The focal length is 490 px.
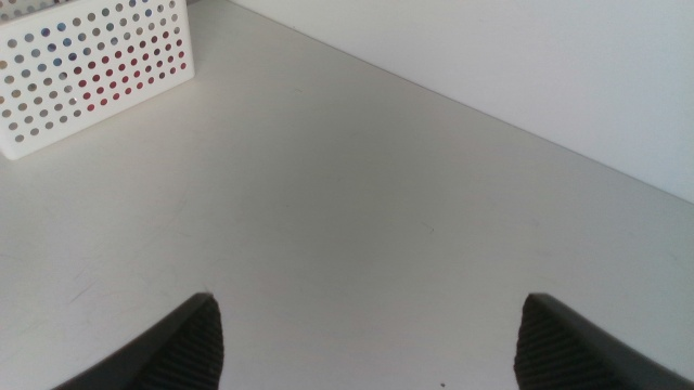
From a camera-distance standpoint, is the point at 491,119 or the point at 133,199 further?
the point at 491,119

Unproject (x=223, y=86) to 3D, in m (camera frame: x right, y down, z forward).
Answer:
(-0.164, -0.144, 0.655)

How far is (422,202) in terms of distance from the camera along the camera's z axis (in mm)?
517

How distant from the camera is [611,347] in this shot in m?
0.089

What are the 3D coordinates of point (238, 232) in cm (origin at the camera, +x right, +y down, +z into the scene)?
(-10.6, 3.7, 47.7)

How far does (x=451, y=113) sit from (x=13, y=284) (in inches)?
19.93

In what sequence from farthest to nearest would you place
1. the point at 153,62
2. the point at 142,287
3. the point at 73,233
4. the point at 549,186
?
1. the point at 153,62
2. the point at 549,186
3. the point at 73,233
4. the point at 142,287

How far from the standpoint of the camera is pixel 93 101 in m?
0.559

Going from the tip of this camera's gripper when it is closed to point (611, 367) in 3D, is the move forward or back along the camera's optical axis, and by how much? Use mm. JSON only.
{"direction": "back", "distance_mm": 36}

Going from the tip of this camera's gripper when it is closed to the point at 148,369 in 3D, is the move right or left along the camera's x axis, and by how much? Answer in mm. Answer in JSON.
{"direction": "left", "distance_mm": 39}

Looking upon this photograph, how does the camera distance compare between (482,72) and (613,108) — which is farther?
(482,72)

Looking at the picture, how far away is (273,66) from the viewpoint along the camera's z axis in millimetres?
696

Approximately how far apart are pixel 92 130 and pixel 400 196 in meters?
0.366

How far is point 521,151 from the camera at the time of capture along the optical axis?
0.585 metres

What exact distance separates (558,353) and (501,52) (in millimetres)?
549

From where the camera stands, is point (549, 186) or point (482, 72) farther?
point (482, 72)

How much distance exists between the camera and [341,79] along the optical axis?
67.7 centimetres

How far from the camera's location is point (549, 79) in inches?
22.44

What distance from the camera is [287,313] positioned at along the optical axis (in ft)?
1.365

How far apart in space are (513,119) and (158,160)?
0.433 m

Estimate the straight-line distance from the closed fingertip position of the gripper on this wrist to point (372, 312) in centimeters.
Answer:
31.0

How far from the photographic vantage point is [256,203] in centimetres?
50.5

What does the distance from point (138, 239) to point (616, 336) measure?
0.432 m

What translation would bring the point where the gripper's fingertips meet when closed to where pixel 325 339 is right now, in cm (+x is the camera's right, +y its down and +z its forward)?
(-2.4, 8.7, 28.2)

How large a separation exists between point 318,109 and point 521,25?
25.7cm

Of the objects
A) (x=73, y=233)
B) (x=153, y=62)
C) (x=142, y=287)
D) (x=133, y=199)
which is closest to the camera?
(x=142, y=287)

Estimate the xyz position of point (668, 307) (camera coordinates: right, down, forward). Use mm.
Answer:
(283, 99, 433)
